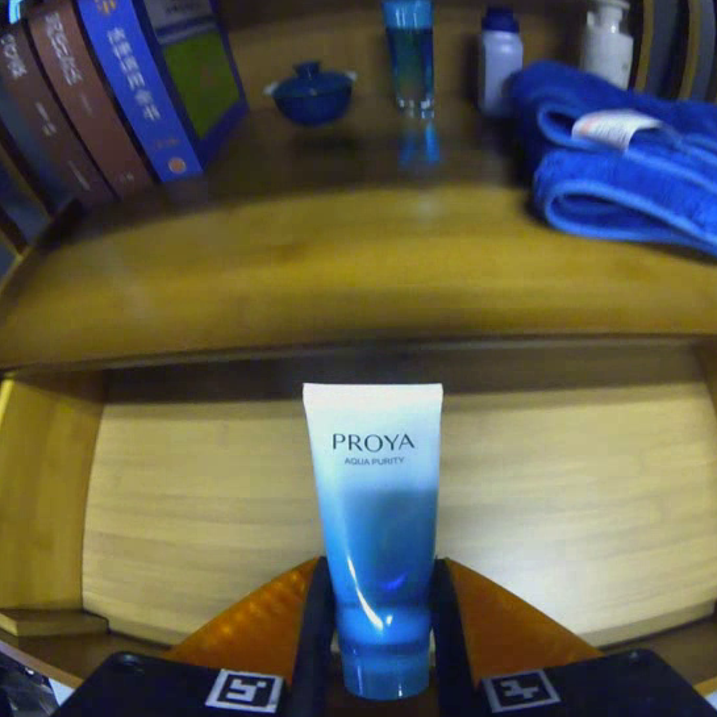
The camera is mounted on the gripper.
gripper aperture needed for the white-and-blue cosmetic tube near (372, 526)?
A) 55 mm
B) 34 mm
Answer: B
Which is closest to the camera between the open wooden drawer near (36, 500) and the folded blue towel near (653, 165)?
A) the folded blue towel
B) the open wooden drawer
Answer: A
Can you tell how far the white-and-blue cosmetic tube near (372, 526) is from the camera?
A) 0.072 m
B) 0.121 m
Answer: B
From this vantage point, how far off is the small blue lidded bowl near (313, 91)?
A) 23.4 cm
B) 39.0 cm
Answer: A
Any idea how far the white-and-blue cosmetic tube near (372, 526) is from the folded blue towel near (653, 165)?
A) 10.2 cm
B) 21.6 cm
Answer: B
